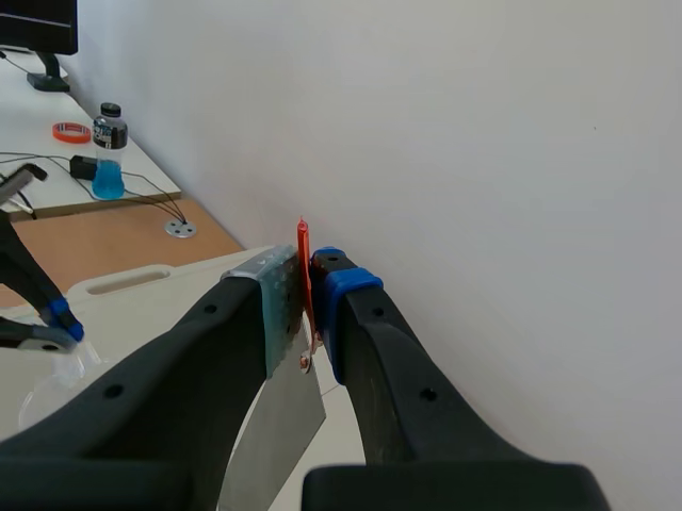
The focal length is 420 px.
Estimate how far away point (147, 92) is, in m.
1.169
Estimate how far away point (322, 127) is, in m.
0.784
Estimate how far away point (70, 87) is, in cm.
144.8
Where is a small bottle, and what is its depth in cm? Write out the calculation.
Position in the image: (110, 128)
Edges: (110, 103), (110, 198)
Size in pixels = 198 - 103 = 95 px
Real size ≈ 22.6 cm
Distance from the camera = focal length · real size / size in pixels = 420 · 22.6 / 95 = 99.9 cm
